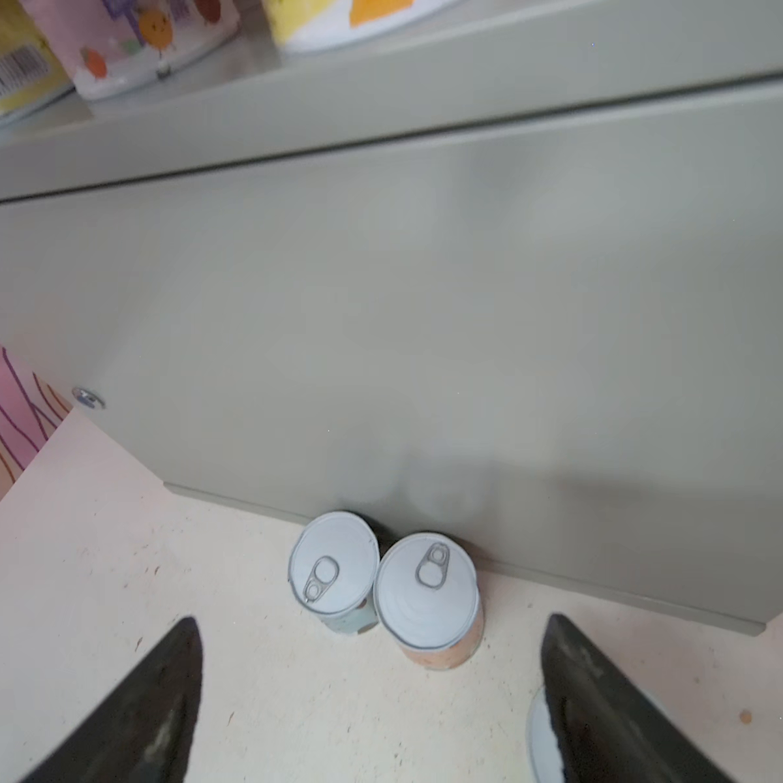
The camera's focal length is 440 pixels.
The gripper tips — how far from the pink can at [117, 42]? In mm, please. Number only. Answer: 199
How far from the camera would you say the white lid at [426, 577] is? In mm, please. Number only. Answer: 314
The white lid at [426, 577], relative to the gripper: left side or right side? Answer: right
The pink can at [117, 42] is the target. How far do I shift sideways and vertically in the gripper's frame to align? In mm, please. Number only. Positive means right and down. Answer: -86, -121
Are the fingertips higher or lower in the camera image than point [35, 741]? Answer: higher
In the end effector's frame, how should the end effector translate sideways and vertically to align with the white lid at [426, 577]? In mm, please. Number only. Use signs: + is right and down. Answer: 47, 167
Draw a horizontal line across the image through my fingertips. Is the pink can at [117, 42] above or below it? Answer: above
